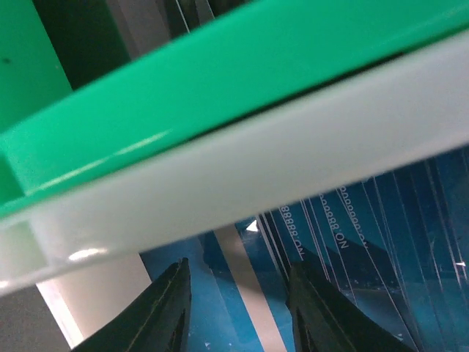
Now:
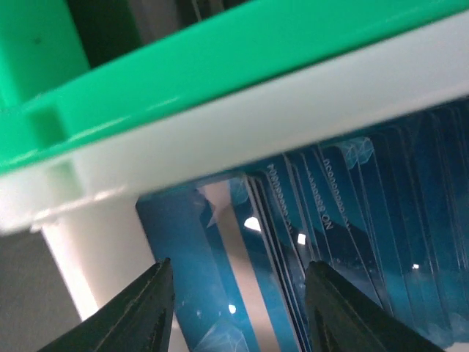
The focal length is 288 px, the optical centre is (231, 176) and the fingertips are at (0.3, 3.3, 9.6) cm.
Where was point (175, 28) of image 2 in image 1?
[159, 41]
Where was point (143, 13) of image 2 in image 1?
[124, 25]
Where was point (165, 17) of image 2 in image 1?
[149, 29]
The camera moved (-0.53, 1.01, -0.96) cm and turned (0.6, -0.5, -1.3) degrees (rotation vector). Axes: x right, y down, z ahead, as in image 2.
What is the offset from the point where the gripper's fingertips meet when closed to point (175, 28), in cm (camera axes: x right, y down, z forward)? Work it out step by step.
Same point in image 1: (159, 41)
Lens distortion: small
With the camera's turn undone = (159, 41) rotated by (-0.6, 0.5, 1.3) degrees = (165, 43)
Shift in y = 43 - 28 = 15 px
Pixels from centre = 43 - 176 = -133 px
Depth = (focal length * move down - pixels from centre * move ahead) / shift = (288 * 1.01 - (-133) * (-0.96)) / 15 = (290.88 - 127.68) / 15 = 163.2 / 15 = 10.9 cm
Right of the camera = (x - centre x) * depth / focal length = (175 - 231) * 10.9 / 288 = -2.1 cm
Down from the camera = (y - centre y) * depth / focal length = (28 - 176) * 10.9 / 288 = -5.6 cm
Offset = (right, down, depth) - fingertips = (-2.1, -5.6, 10.9) - (0.3, 3.3, 9.6) = (-2.4, -8.9, 1.3) cm
If I closed now, would that point be between the fingertips? no
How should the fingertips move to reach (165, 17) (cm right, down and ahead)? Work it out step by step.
Same point in image 1: (149, 29)
Lens distortion: small
With the camera's turn undone = (149, 29) rotated by (-0.6, 0.5, 1.3) degrees = (155, 31)
Shift in y = 31 - 17 = 14 px
Pixels from centre = 31 - 176 = -145 px
Depth = (focal length * move down - pixels from centre * move ahead) / shift = (288 * 1.01 - (-145) * (-0.96)) / 14 = (290.88 - 139.2) / 14 = 151.68 / 14 = 10.8 cm
Right of the camera = (x - centre x) * depth / focal length = (165 - 231) * 10.8 / 288 = -2.5 cm
Down from the camera = (y - centre y) * depth / focal length = (17 - 176) * 10.8 / 288 = -6.0 cm
Offset = (right, down, depth) - fingertips = (-2.5, -6.0, 10.8) - (0.3, 3.3, 9.6) = (-2.8, -9.3, 1.2) cm
If I closed now, would that point be between the fingertips? no
